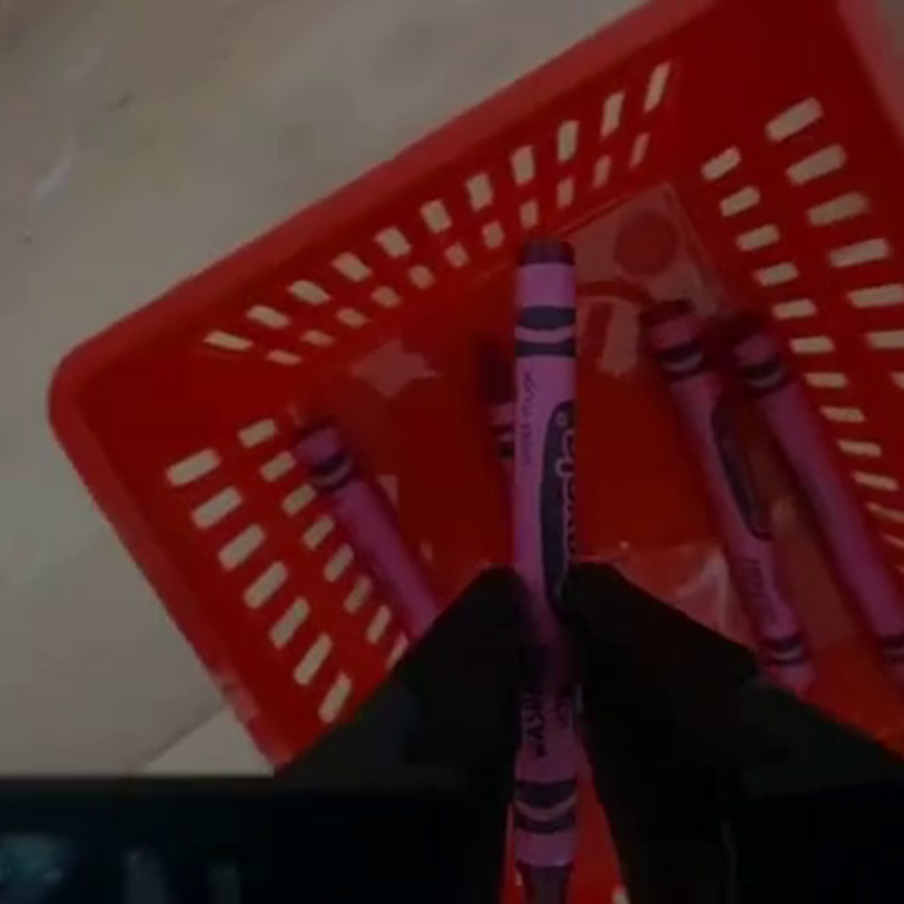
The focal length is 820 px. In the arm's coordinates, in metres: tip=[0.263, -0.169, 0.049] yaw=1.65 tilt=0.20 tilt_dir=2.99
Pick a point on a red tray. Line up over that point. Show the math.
Red tray: pixel (249, 377)
Going straight down, the gripper lands at: (519, 511)
Offset right in the image ≈ -0.048 m
Offset up in the image ≈ 0.029 m
Image right, in the arm's axes = (cos(yaw), sin(yaw)) = (cos(1.65), sin(1.65)) = (-0.079, 0.997)
Image up, in the arm's axes = (-sin(yaw), cos(yaw)) = (-0.997, -0.079)
Move = offset right * image right + offset up * image up = -0.048 * (-0.079, 0.997) + 0.029 * (-0.997, -0.079) = (-0.025, -0.050) m
Goal = tip + move = (0.263, -0.169) + (-0.025, -0.050) = (0.238, -0.219) m
Distance to move = sqrt((-0.025)^2 + (-0.050)^2) = 0.056 m
Lined up before moving (within 0.02 m)? 0.056 >= 0.02, so no
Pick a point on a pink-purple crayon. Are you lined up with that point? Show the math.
Pink-purple crayon: pixel (541, 403)
Going straight down, the gripper lands at: (519, 511)
Offset right in the image ≈ -0.003 m
Offset up in the image ≈ 0.027 m
Image right, in the arm's axes = (cos(yaw), sin(yaw)) = (cos(1.65), sin(1.65)) = (-0.079, 0.997)
Image up, in the arm's axes = (-sin(yaw), cos(yaw)) = (-0.997, -0.079)
Move = offset right * image right + offset up * image up = -0.003 * (-0.079, 0.997) + 0.027 * (-0.997, -0.079) = (-0.027, -0.005) m
Goal = tip + move = (0.263, -0.169) + (-0.027, -0.005) = (0.236, -0.174) m
Distance to move = sqrt((-0.027)^2 + (-0.005)^2) = 0.027 m
Lined up (within 0.02 m)? 0.027 >= 0.02, so no
